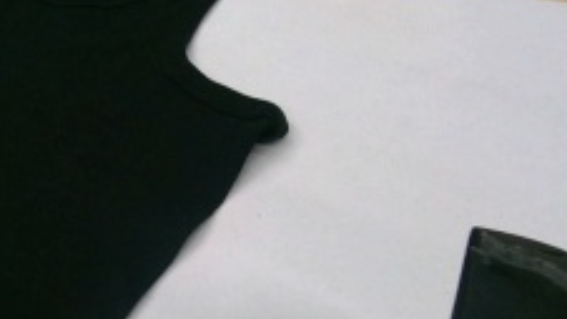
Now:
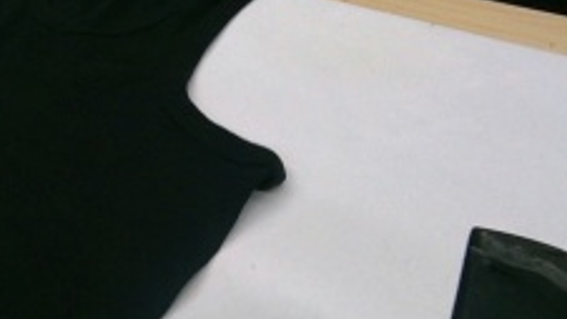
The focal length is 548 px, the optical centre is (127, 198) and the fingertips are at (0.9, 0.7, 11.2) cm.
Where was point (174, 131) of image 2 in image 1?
[174, 92]
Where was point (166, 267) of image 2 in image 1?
[170, 220]
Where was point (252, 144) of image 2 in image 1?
[254, 99]
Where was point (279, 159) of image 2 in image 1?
[281, 112]
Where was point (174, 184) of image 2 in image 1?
[176, 141]
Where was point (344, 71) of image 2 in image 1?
[345, 28]
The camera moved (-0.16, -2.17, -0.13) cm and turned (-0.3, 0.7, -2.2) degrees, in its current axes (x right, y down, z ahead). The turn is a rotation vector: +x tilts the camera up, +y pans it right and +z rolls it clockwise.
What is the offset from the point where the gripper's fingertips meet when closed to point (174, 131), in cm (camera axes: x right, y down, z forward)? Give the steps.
In image 1: (174, 92)
Lens distortion: small
With the camera's turn undone = (174, 92) rotated by (0.3, -0.7, 2.2) degrees = (171, 91)
Disparity in y = 91 - 131 = -40 px
Pixels from centre = 91 - 198 = -107 px
Depth = (focal length * move down - pixels from centre * move ahead) / disparity = (548 * (-2.17) - (-107) * (-0.13)) / (-40) = (-1189.16 - 13.91) / (-40) = -1203.07 / (-40) = 30.1 cm
Right of the camera = (x - centre x) * depth / focal length = (174 - 127) * 30.1 / 548 = 2.6 cm
Down from the camera = (y - centre y) * depth / focal length = (131 - 198) * 30.1 / 548 = -3.7 cm
Offset = (right, down, depth) - fingertips = (2.6, -3.7, 30.1) - (0.9, 0.7, 11.2) = (1.7, -4.4, 18.9) cm
Between the fingers? no
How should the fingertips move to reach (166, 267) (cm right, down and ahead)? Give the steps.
In image 1: (170, 220)
Lens distortion: small
With the camera's turn undone = (170, 220) rotated by (0.3, -0.7, 2.2) degrees = (162, 219)
Disparity in y = 219 - 267 = -48 px
Pixels from centre = 219 - 198 = 21 px
Depth = (focal length * move down - pixels from centre * move ahead) / disparity = (548 * (-2.17) - 21 * (-0.13)) / (-48) = (-1189.16 - (-2.73)) / (-48) = -1186.43 / (-48) = 24.7 cm
Right of the camera = (x - centre x) * depth / focal length = (166 - 127) * 24.7 / 548 = 1.8 cm
Down from the camera = (y - centre y) * depth / focal length = (267 - 198) * 24.7 / 548 = 3.1 cm
Offset = (right, down, depth) - fingertips = (1.8, 3.1, 24.7) - (0.9, 0.7, 11.2) = (0.9, 2.4, 13.5) cm
Between the fingers? no
